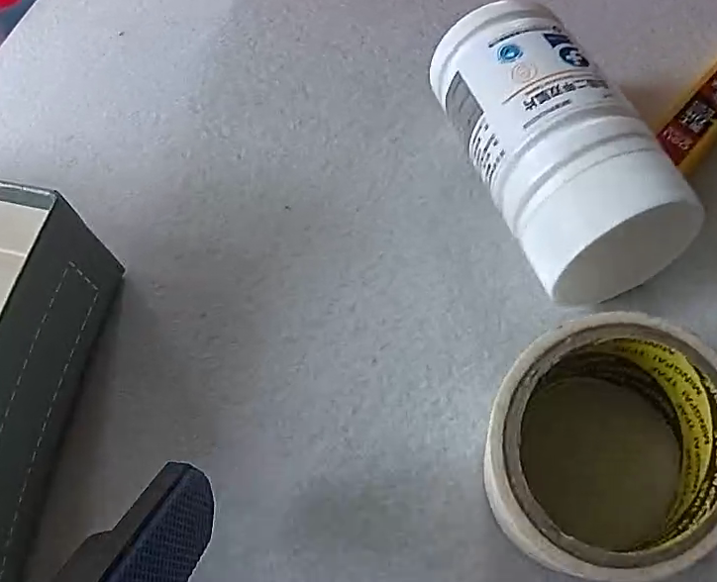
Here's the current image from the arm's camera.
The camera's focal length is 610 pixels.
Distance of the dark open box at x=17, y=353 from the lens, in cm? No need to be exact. 12 cm
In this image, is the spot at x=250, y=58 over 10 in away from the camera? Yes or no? no
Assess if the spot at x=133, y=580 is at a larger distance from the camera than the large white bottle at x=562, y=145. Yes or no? no
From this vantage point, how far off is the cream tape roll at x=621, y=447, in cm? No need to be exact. 12 cm
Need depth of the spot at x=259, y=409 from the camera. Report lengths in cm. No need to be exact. 14 cm
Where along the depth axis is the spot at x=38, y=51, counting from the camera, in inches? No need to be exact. 9 in
